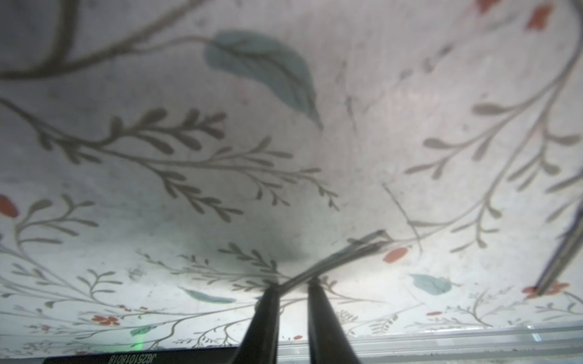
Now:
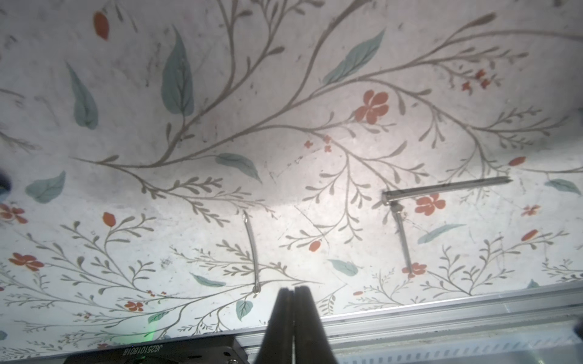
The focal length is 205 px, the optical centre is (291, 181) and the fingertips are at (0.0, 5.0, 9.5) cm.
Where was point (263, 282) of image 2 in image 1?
[294, 299]
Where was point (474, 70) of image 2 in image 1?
out of view
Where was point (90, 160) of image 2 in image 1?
out of view
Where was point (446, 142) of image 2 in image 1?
out of view
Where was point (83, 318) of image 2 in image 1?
[40, 329]
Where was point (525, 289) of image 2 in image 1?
out of view
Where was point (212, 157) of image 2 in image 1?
[195, 46]
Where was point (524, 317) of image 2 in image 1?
out of view
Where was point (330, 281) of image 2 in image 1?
[399, 300]
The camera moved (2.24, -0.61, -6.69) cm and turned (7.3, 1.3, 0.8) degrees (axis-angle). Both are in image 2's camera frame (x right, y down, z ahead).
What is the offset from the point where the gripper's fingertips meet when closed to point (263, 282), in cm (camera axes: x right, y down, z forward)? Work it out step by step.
In image 1: (294, 299)
Lens distortion: small
Corrected for the turn = (294, 299) rotated by (-7.3, -1.3, -0.8) degrees = (291, 337)
Disparity in y = 337 - 282 = 55 px
Pixels from centre = 337 - 181 = 156 px
Depth = (focal length * move down - pixels from centre * move ahead) / disparity = (205 * (-0.61) - 156 * (-6.69)) / 55 = (-125.05 - (-1043.64)) / 55 = 918.59 / 55 = 16.7 cm
Right of the camera ~ -2.3 cm
Down from the camera ~ 7.6 cm
Offset = (right, down, depth) - fingertips = (-2.3, 7.6, 16.7) - (0.0, 5.0, 9.5) = (-2.3, 2.6, 7.2) cm
Between the fingers? no
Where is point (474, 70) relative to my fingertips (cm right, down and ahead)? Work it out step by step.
In image 1: out of view, so can't triangulate
Depth by eye ~ 8.9 cm
Right of the camera ~ 8.0 cm
Down from the camera ~ -4.6 cm
Offset = (right, down, depth) - fingertips = (8.0, -4.6, 8.9) - (0.0, 5.0, 9.5) = (8.0, -9.6, -0.6) cm
Between the fingers? no
